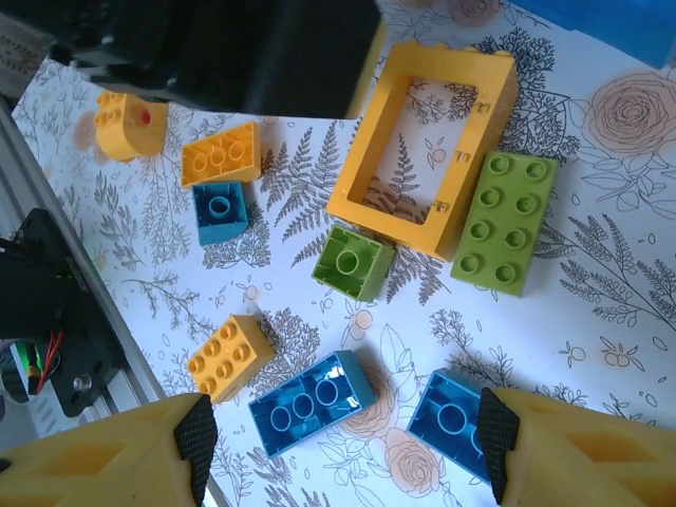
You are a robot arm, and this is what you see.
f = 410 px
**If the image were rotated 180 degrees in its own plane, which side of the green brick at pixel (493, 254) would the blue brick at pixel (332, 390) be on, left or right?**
right

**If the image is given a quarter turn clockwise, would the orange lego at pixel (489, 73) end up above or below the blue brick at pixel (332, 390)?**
below

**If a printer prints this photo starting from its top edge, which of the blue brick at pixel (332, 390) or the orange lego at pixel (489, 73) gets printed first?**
the orange lego

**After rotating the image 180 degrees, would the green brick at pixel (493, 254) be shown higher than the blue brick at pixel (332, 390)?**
no

